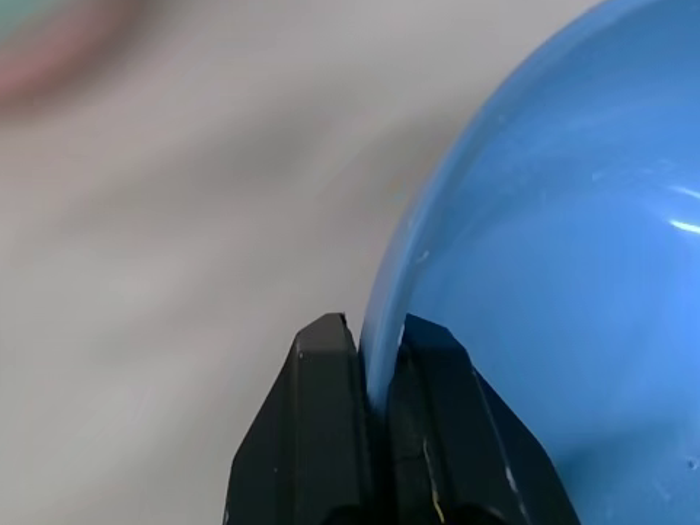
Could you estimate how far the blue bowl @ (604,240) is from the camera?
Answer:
131 millimeters
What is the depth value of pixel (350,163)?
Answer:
233 millimeters
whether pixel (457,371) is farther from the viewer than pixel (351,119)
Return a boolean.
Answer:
false
